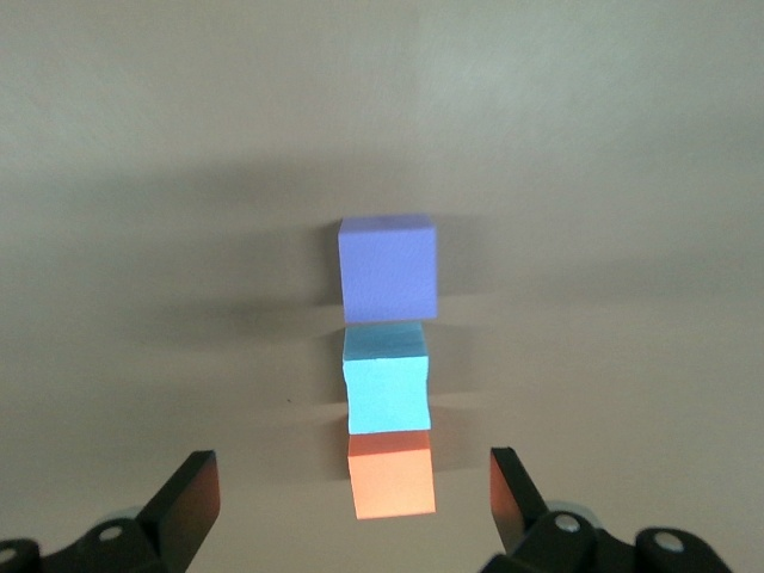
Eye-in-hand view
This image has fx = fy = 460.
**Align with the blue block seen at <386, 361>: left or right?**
My answer: right.

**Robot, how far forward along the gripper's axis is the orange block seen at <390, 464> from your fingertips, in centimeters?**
Estimated 17.0 cm.

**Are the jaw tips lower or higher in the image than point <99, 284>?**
The jaw tips are lower in the image.

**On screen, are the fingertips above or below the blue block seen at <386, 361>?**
The fingertips appear below the blue block seen at <386, 361> in the picture.

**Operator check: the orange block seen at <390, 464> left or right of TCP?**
Confirmed: right.

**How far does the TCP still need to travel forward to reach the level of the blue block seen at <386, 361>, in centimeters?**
Around 14.6 cm to go.

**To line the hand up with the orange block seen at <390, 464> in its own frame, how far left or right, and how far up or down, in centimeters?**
Go 1.7 cm to the right and 9.2 cm down.

